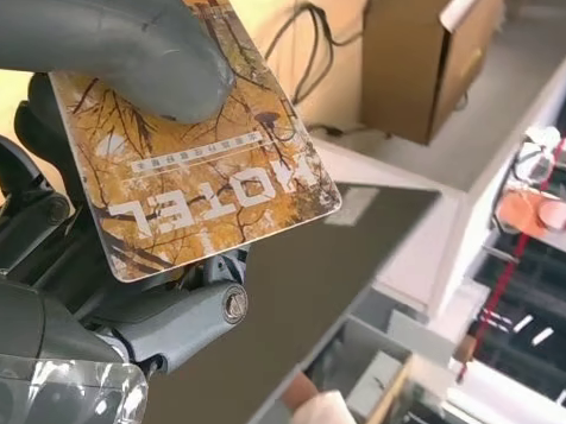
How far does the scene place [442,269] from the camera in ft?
2.267

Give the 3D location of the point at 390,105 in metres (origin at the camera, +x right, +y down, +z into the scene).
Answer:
(0.179, -0.183, 0.903)

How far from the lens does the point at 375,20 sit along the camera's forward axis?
0.811m

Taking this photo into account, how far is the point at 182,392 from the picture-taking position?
1.115ft

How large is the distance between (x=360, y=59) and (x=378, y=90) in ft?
0.211

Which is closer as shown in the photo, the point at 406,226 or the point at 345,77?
the point at 406,226

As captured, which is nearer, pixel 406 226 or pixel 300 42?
pixel 406 226

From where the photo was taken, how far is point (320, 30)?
71.7cm

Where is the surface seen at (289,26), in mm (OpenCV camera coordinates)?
(7, -234, 647)

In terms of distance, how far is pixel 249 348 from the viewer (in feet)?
1.185

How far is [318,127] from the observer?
0.833 metres

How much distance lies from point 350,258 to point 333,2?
449mm

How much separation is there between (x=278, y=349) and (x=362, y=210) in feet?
0.546

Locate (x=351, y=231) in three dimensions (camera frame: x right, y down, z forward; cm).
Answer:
(5.5, 1.6, 44.5)

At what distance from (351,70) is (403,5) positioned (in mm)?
122

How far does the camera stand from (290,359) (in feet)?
1.125

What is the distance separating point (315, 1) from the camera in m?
0.679

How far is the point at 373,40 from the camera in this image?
834 millimetres

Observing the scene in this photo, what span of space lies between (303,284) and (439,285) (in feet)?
1.171

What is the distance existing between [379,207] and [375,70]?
472mm
